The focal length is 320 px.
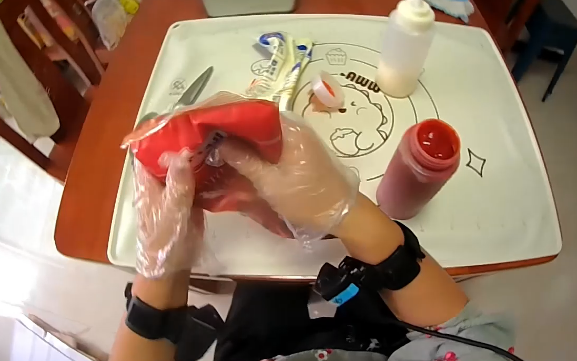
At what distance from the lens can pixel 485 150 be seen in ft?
1.50

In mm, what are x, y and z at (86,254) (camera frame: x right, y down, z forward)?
(-306, 114, 414)

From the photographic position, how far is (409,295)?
28.7 centimetres

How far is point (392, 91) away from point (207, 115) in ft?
1.23

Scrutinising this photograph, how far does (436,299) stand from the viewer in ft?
0.92

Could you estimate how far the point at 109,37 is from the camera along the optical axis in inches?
39.97

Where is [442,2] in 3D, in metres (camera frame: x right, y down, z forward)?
(0.353, -0.407, 0.598)

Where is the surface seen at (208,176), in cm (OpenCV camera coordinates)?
(-6.3, -0.3, 25.0)

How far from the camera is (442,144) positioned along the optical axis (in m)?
0.30

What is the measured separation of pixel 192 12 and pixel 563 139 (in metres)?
2.11

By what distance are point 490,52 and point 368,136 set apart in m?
0.37

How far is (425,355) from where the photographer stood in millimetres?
262

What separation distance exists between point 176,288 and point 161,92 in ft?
1.23

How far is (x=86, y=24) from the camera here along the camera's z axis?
103.9 centimetres

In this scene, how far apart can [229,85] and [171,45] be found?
174 millimetres

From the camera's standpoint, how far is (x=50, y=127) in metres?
0.81

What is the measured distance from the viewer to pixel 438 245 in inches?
15.26

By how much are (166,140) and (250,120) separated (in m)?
0.07
